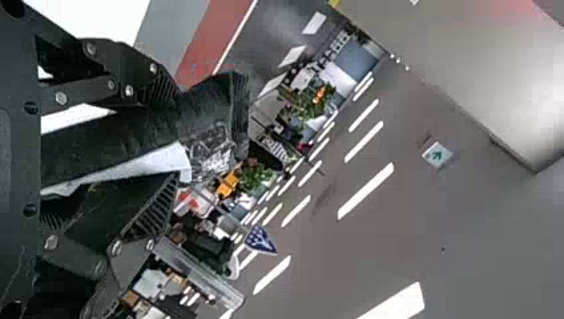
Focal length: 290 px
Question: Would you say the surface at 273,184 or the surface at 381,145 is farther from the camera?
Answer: surface at 273,184

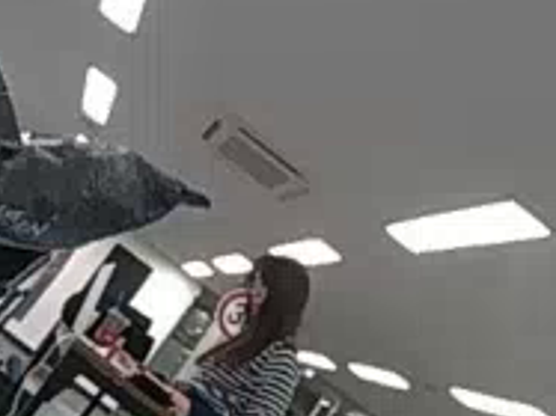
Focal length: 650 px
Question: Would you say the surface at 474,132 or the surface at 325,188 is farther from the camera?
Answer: surface at 325,188

